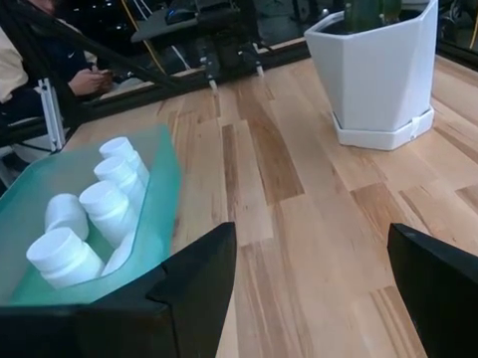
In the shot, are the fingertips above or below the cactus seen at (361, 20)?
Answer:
below
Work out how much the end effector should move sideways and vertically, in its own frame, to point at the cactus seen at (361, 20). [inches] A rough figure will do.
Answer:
right by 3 in, then up by 4 in
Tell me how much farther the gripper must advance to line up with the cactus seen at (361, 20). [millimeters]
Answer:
279 mm
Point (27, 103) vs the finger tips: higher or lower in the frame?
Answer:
higher
